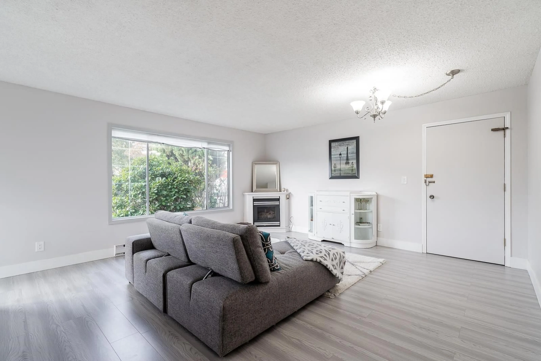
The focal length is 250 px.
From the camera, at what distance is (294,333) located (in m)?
1.94

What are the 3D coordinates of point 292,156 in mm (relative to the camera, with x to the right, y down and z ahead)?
(534, -581, 6020)

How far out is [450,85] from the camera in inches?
129

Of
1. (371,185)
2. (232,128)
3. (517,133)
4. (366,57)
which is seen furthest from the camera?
(232,128)

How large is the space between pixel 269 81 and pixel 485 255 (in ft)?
13.0

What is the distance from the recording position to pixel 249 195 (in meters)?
5.96

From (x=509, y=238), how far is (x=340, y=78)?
10.6 feet

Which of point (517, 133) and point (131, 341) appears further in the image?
point (517, 133)

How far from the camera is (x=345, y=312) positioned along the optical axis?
2238 millimetres

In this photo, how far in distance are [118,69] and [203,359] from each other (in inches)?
118

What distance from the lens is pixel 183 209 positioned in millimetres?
5137

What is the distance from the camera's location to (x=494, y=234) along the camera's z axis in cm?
350

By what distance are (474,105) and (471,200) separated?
1.41m

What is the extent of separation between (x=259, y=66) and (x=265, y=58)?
0.20 m

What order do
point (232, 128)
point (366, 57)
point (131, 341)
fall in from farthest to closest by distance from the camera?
point (232, 128) → point (366, 57) → point (131, 341)

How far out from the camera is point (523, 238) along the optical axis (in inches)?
130

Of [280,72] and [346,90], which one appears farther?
[346,90]

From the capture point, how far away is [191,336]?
190 cm

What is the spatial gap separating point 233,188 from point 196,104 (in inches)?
92.1

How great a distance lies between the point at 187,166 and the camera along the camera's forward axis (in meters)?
5.39

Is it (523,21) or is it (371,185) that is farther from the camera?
(371,185)

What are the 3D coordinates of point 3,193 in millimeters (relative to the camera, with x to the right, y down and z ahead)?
(-3382, 161, 3107)

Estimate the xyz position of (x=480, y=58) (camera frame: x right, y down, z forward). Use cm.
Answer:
(218, -126, 255)
